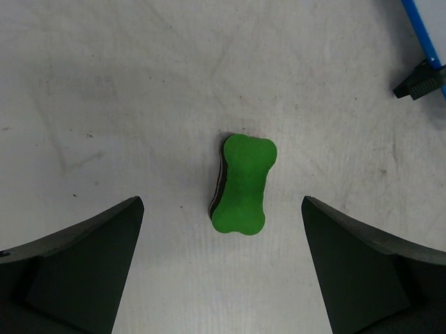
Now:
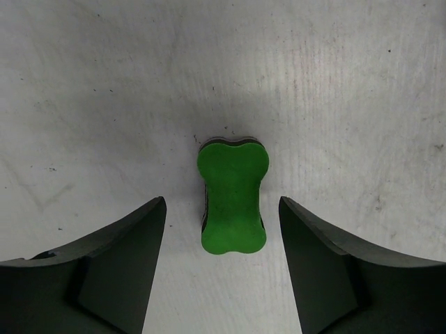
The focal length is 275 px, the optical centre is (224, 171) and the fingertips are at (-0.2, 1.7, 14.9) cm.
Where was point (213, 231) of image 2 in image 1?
[224, 209]
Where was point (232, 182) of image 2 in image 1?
[248, 167]
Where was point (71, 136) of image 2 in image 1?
[117, 110]
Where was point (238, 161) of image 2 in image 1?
[256, 150]
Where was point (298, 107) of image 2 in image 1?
[296, 124]
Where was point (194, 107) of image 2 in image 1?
[224, 108]
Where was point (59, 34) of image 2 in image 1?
[136, 31]
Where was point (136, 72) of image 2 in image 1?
[187, 72]
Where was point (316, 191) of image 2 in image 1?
[301, 192]
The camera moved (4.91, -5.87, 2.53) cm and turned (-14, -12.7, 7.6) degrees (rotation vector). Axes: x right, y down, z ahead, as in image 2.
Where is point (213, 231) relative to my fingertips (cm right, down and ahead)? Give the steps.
In image 1: (224, 209)
Lens distortion: small
With the camera's turn undone = (224, 209) rotated by (14, 12.7, -7.6) degrees = (287, 137)
Shift in y = 137 - 231 = -94 px
Pixels from centre = 137 - 171 = -34 px
Depth = (focal length × move down - pixels from centre × move ahead) / shift = (275 × (-5.87) - (-34) × 2.53) / (-94) = (-1614.25 - (-86.02)) / (-94) = -1528.23 / (-94) = 16.3 cm
Right of the camera = (x - centre x) × depth / focal length = (213 - 224) × 16.3 / 275 = -0.7 cm
Down from the camera = (y - centre y) × depth / focal length = (231 - 171) × 16.3 / 275 = 3.6 cm
From the fingertips = (right, down, depth) - fingertips = (-0.7, 3.6, 16.3) - (-0.2, 1.7, 14.9) = (-0.5, 1.9, 1.4) cm
Would the fingertips close on that exact spot? no
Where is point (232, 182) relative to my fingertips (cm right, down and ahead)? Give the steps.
In image 1: (248, 167)
Lens distortion: small
With the camera's turn undone = (248, 167) rotated by (14, 12.7, -7.6) degrees = (308, 89)
Shift in y = 89 - 182 = -93 px
Pixels from centre = 89 - 171 = -82 px
Depth = (focal length × move down - pixels from centre × move ahead) / shift = (275 × (-5.87) - (-82) × 2.53) / (-93) = (-1614.25 - (-207.46)) / (-93) = -1406.79 / (-93) = 15.1 cm
Right of the camera = (x - centre x) × depth / focal length = (232 - 224) × 15.1 / 275 = 0.4 cm
Down from the camera = (y - centre y) × depth / focal length = (182 - 171) × 15.1 / 275 = 0.6 cm
From the fingertips = (right, down, depth) - fingertips = (0.4, 0.6, 15.1) - (-0.2, 1.7, 14.9) = (0.6, -1.1, 0.2) cm
Would the fingertips close on that exact spot? maybe
